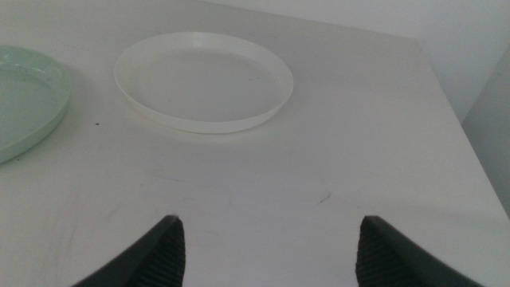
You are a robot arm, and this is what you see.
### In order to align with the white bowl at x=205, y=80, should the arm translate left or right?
left

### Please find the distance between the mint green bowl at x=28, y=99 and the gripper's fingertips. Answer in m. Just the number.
0.32

